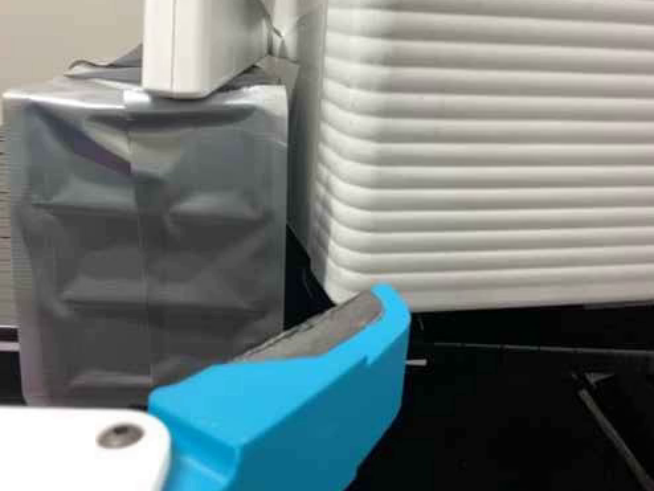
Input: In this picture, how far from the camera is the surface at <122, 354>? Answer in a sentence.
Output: The range from the camera to the surface at <122, 354> is 21.8 cm.
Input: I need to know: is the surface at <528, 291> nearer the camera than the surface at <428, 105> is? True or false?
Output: false
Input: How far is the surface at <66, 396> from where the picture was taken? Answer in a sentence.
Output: The camera's distance to the surface at <66, 396> comes out to 22.4 cm.
